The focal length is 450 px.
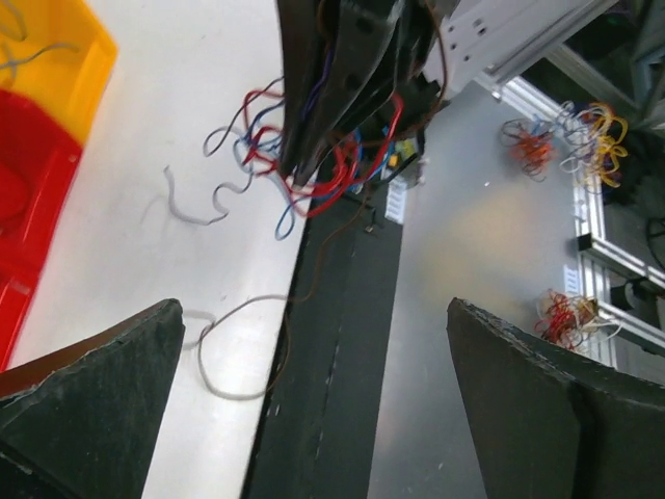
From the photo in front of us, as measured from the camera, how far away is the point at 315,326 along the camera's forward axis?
19.29 inches

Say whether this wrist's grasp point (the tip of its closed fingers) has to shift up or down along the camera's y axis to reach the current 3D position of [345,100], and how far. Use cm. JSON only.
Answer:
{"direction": "up", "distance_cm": 9.0}

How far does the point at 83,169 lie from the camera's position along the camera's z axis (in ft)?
1.37

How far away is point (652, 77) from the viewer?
2438 millimetres

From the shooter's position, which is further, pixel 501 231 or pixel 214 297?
pixel 501 231

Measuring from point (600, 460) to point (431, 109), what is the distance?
18.47 inches

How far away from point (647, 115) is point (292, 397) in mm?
2685

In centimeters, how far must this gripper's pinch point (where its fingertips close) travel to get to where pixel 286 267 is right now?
34.8

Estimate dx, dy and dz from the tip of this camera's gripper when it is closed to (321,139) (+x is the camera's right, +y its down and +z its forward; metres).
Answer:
(-0.001, -0.077, 0.087)

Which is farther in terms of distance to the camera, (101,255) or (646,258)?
(646,258)

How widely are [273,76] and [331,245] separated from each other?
0.23m

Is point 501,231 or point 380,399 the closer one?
point 380,399

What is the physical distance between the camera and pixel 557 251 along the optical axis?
0.77m

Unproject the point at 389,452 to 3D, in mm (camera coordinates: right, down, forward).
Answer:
(61, 221, 487)

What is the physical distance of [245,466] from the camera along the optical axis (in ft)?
1.34

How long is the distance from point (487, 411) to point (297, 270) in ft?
1.30

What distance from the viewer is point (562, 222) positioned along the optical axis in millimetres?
803

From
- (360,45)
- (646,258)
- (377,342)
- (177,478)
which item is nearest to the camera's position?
(360,45)

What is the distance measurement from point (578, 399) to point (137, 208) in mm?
429

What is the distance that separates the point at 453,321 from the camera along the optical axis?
14.7 cm

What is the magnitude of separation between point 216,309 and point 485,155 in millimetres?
523

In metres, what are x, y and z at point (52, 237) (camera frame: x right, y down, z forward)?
(-0.228, -0.010, 0.359)

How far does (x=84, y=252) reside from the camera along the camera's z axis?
1.300 ft

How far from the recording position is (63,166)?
375 mm

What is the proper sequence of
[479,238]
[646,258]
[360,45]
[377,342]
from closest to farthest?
[360,45] → [377,342] → [479,238] → [646,258]

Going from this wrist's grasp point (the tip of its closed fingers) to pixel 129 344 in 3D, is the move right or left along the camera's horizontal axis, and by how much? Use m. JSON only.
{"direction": "left", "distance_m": 0.044}

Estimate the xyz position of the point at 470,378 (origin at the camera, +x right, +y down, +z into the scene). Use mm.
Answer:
(40, 37, 130)
